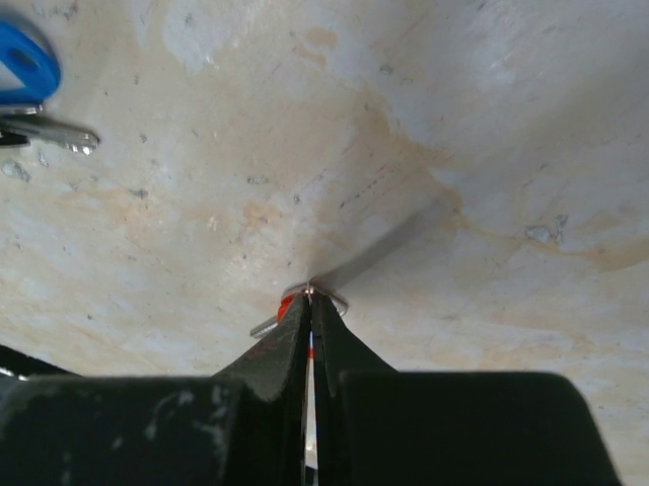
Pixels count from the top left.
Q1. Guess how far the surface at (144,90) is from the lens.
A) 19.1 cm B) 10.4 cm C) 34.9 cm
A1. B

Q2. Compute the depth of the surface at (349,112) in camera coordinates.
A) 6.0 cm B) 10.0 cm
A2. B

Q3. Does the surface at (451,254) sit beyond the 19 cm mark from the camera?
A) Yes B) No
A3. B

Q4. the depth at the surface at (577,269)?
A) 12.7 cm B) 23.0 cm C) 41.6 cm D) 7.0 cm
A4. A

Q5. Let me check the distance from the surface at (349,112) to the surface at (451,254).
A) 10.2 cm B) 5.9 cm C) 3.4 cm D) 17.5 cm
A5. B

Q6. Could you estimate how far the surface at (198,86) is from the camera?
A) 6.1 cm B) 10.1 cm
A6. B

